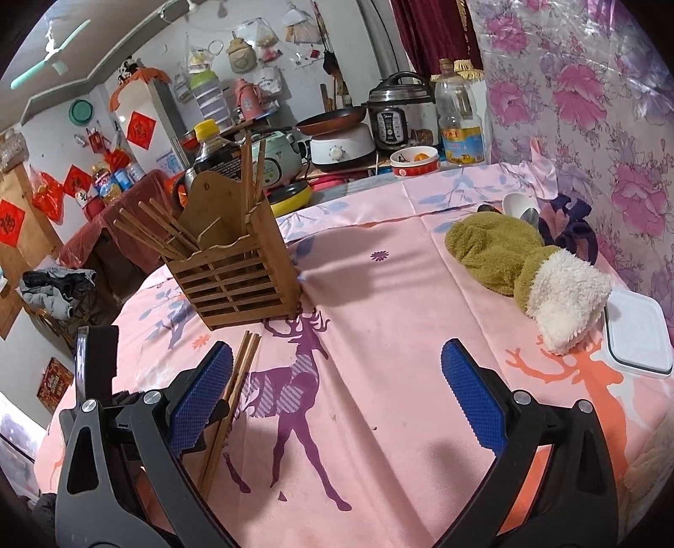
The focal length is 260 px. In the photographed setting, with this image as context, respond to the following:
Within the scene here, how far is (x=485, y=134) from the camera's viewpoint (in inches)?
19.20

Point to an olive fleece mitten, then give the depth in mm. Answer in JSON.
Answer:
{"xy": [505, 253], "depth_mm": 212}

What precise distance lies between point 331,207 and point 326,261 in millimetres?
186

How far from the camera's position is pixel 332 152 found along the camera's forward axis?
76.8 cm

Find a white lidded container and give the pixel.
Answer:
(638,337)

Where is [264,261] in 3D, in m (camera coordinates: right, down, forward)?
(-0.079, -0.009, 0.272)

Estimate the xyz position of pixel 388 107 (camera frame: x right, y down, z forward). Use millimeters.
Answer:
(158, -505, 685)

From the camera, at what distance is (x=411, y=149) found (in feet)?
1.93

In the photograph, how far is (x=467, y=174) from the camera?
18.24 inches

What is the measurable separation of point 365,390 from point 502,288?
0.556 feet

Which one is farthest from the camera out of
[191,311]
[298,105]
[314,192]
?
[298,105]

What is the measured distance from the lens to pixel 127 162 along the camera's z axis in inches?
75.57

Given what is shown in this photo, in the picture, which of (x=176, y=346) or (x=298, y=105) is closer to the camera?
(x=176, y=346)

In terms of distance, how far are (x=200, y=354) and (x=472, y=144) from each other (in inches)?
26.39

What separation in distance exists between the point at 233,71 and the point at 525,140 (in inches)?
93.25

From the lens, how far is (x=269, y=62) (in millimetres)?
1673

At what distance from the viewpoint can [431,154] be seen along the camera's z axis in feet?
1.81

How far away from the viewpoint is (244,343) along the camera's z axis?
28.9cm

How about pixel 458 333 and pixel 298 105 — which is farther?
pixel 298 105
